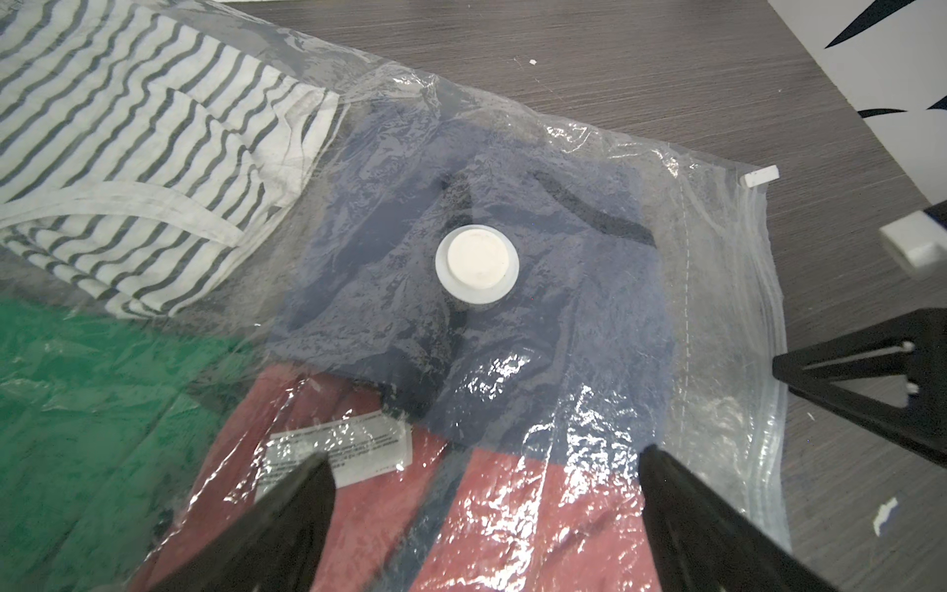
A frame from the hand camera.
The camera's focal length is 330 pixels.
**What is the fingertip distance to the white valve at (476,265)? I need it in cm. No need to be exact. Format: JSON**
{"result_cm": 13}

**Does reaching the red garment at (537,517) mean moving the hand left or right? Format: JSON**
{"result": "right"}

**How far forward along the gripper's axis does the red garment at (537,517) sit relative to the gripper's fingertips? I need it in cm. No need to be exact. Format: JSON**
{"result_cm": 5}

